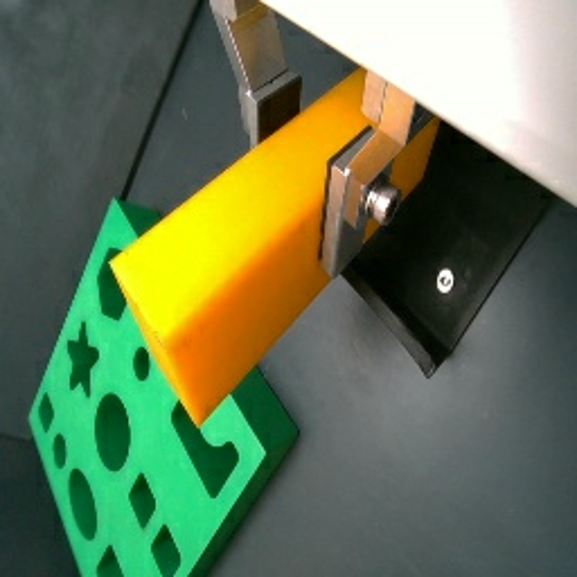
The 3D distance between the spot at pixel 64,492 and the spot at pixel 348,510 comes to 29 centimeters.
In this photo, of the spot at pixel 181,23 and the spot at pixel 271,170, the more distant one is the spot at pixel 181,23.
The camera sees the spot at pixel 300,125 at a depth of 15 centimeters.
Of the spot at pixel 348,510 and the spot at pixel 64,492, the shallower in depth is the spot at pixel 348,510.
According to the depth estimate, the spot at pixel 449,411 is 23 centimeters from the camera.
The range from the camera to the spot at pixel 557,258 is 20 centimeters.
